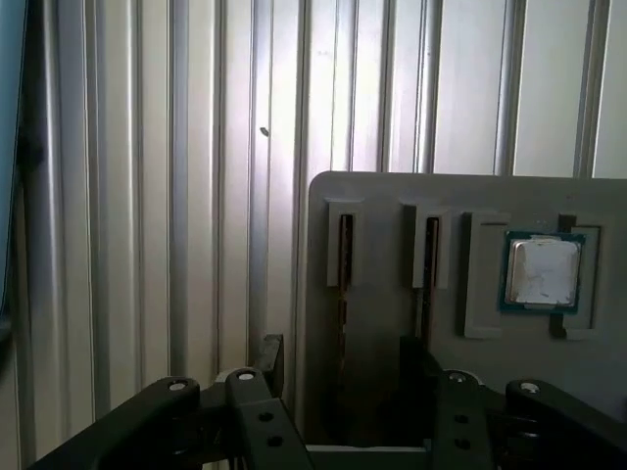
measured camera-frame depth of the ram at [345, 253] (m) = 0.165
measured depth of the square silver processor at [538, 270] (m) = 0.172
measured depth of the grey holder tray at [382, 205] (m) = 0.179
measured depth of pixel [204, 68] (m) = 0.183
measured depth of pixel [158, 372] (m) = 0.198
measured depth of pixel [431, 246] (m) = 0.173
